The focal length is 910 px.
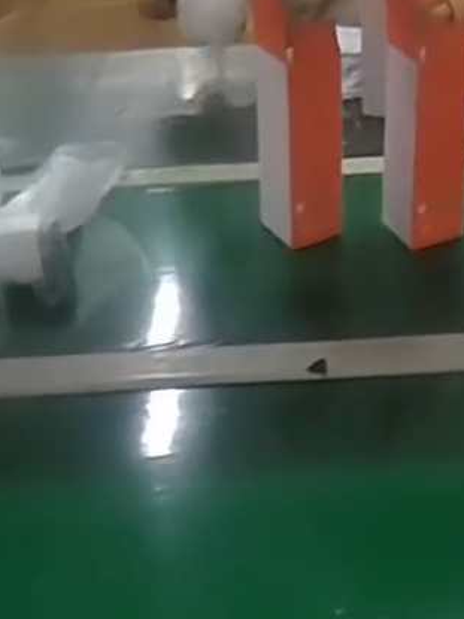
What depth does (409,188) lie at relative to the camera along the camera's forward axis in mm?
823

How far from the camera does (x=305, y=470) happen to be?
0.986m

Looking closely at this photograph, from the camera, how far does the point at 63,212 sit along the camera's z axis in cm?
90.1

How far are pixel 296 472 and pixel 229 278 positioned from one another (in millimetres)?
245

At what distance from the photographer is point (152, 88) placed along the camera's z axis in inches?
49.31

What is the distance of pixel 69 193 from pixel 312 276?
9.89 inches

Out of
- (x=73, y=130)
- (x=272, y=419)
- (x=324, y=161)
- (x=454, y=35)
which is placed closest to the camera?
(x=454, y=35)

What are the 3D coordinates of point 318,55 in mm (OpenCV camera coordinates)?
(73, -210, 781)

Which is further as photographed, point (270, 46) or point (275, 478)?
point (275, 478)

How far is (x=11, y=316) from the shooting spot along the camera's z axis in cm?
86.7

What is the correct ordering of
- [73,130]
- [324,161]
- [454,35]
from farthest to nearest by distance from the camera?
[73,130]
[324,161]
[454,35]

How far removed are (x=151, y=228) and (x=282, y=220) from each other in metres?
0.184

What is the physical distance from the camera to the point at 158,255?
100.9 centimetres

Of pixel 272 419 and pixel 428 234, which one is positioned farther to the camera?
pixel 272 419

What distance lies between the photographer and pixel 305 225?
845 mm

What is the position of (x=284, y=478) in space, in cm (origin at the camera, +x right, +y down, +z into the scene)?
(5.6, 18.2, 97.5)

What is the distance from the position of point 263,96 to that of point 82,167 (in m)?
0.196

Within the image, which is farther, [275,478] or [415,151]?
[275,478]

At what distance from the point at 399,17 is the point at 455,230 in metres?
0.192

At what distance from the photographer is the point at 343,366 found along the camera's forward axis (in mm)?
706

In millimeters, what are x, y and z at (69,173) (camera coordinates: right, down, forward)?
(-153, -127, 900)

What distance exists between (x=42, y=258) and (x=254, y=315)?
13.24 inches

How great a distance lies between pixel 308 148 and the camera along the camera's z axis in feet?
2.646
